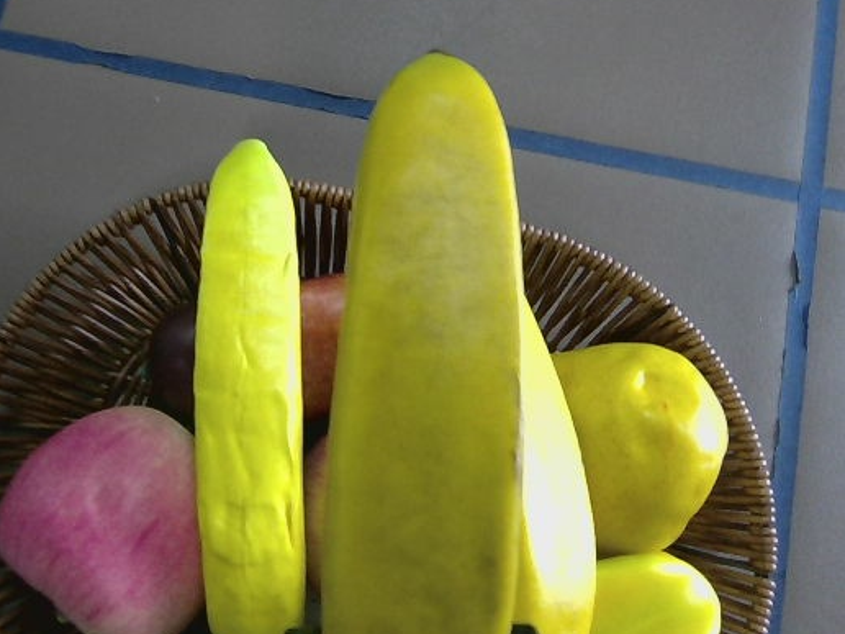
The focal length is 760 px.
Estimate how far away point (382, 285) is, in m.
0.149
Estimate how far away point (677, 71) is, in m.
0.363
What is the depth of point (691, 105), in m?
0.359
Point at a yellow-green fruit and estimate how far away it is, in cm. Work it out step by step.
Pixel: (649, 415)
Endpoints: (628, 343), (675, 539)
Apparent size = sqrt((675 - 628)^2 + (539 - 343)^2) = 202 px
Actual size: about 6.8 cm
Distance = focal length * actual size / apparent size = 760 * 6.8 / 202 = 25.6 cm
